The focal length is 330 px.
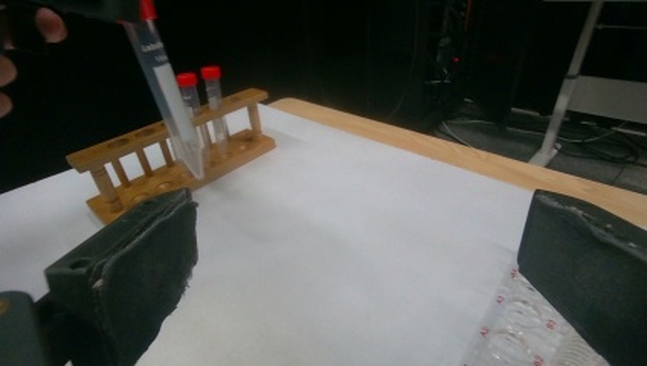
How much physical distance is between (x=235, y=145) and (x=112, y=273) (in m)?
0.44

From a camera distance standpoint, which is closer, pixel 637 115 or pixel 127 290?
pixel 127 290

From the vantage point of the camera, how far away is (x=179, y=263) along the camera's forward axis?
78 millimetres

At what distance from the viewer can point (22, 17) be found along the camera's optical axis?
19.1cm

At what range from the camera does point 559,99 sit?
138.1 cm

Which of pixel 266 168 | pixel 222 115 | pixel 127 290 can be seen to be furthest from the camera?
pixel 266 168

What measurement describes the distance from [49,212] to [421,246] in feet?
1.41

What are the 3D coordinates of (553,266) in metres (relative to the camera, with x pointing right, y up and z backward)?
(0.055, -0.020, -0.078)

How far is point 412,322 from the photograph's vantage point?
9.72 inches

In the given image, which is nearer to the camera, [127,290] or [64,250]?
[127,290]

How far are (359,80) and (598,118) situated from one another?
1.26 m

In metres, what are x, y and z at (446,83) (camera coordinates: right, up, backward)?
(0.679, 0.547, -1.821)

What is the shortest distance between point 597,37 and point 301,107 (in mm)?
1541

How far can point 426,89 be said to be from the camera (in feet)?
5.45

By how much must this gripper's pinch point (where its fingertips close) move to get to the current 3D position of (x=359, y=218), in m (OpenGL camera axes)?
(0.029, -0.032, -0.237)

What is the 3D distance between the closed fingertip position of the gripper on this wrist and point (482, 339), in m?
0.11

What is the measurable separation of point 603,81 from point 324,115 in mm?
1305

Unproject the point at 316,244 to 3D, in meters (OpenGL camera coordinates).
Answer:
(-0.006, -0.061, -0.323)

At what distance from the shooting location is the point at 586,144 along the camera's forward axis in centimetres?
161.0

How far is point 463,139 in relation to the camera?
5.771ft

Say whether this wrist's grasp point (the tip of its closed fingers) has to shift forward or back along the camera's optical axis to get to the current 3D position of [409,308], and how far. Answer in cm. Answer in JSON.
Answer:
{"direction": "forward", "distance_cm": 14.4}

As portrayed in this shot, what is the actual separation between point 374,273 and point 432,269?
1.98 inches

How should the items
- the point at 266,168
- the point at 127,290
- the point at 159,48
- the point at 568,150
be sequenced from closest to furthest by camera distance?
1. the point at 127,290
2. the point at 159,48
3. the point at 266,168
4. the point at 568,150

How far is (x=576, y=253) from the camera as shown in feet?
0.24

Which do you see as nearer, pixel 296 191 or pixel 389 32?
pixel 296 191

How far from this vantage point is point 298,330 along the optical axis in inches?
9.79

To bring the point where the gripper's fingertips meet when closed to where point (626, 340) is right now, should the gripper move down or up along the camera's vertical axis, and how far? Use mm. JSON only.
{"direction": "down", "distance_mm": 24}
